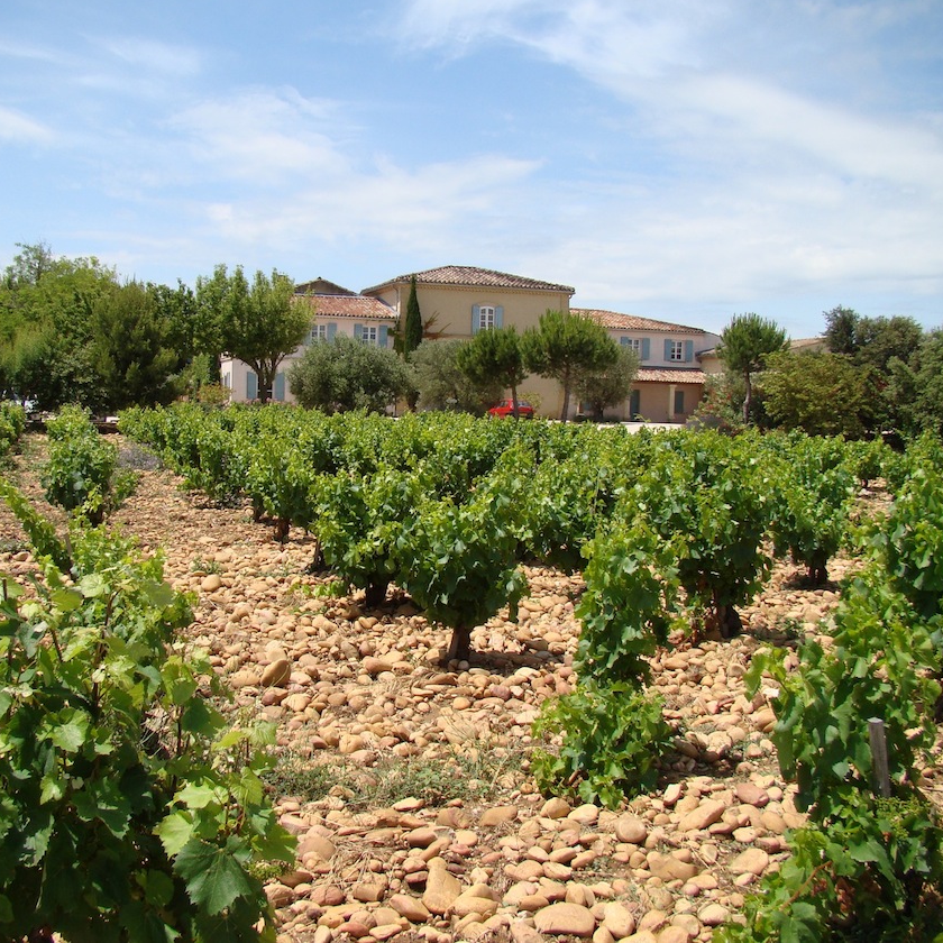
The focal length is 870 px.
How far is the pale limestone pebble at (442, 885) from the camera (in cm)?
329.3
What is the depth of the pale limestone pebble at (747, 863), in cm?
339.5
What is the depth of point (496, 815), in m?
3.908
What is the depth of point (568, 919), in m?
3.061
